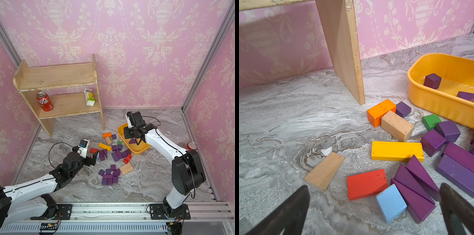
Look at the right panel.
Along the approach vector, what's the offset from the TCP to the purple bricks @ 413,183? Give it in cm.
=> 6.2
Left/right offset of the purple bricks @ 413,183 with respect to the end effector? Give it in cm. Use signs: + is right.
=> +5.5
